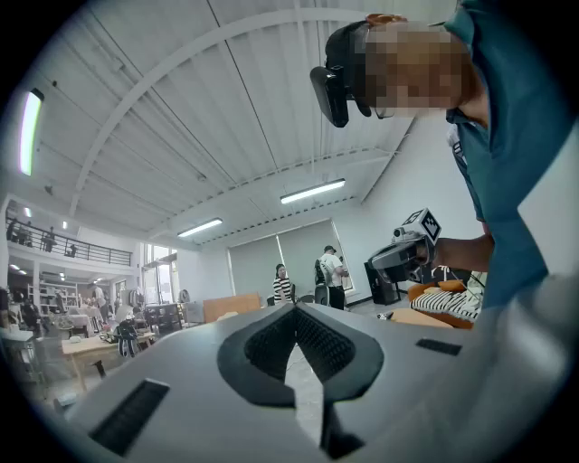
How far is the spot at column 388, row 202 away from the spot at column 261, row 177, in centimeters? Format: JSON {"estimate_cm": 269.4}
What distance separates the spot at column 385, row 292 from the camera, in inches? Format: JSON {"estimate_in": 99.3}
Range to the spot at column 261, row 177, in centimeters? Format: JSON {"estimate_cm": 215.8}
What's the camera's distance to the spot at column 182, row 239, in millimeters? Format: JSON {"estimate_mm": 3544}
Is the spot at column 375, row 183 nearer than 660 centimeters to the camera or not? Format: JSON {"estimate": true}
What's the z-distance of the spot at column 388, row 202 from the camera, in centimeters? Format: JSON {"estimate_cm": 259.1}
